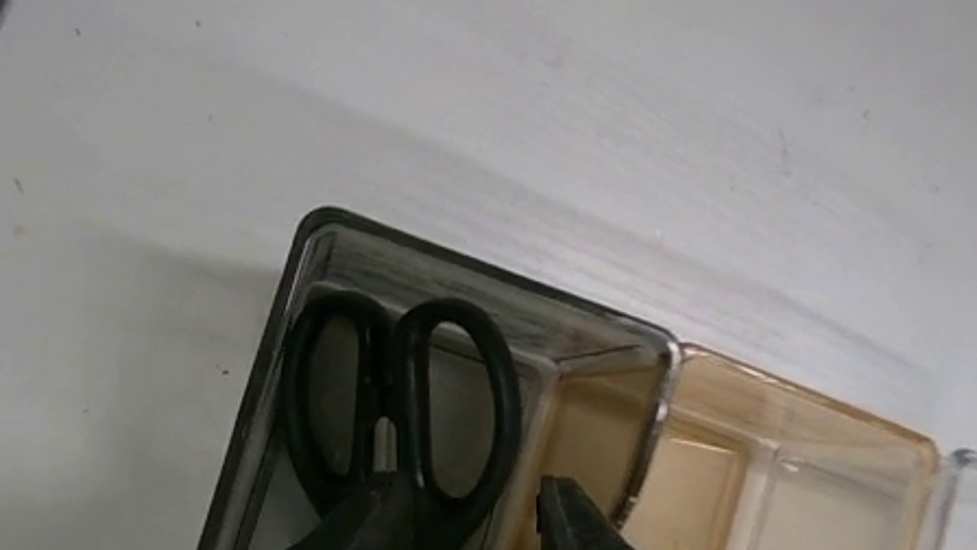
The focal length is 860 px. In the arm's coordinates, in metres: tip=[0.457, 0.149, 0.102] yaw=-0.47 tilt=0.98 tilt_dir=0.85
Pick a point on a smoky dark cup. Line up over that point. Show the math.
Smoky dark cup: at (273, 452)
Going straight down, the gripper lands at: (418, 481)
Offset right in the picture ~ -0.028 m
Offset up in the picture ~ 0.006 m
Picture right, in the arm's axes = (cos(yaw), sin(yaw)) = (cos(-0.47), sin(-0.47)) = (0.892, -0.453)
Picture up, in the arm's axes = (-sin(yaw), cos(yaw)) = (0.453, 0.892)
Move = offset right * picture right + offset up * picture up = -0.028 * (0.892, -0.453) + 0.006 * (0.453, 0.892) = (-0.022, 0.018) m
Target = tip + move = (0.457, 0.149) + (-0.022, 0.018) = (0.435, 0.167) m
Distance to move = sqrt((-0.022)**2 + 0.018**2) = 0.028 m
Already lined up (within 0.02 m)? 0.028 >= 0.02, so no
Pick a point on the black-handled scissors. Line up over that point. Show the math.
Black-handled scissors: at (404, 411)
Going straight down, the gripper lands at: (418, 481)
Offset right in the picture ~ -0.003 m
Offset up in the picture ~ 0.015 m
Picture right, in the arm's axes = (cos(yaw), sin(yaw)) = (cos(-0.47), sin(-0.47)) = (0.892, -0.453)
Picture up, in the arm's axes = (-sin(yaw), cos(yaw)) = (0.453, 0.892)
Move = offset right * picture right + offset up * picture up = -0.003 * (0.892, -0.453) + 0.015 * (0.453, 0.892) = (0.004, 0.015) m
Target = tip + move = (0.457, 0.149) + (0.004, 0.015) = (0.461, 0.164) m
Distance to move = sqrt(0.004**2 + 0.015**2) = 0.016 m
Already lined up (within 0.02 m)? 0.016 < 0.02, so yes
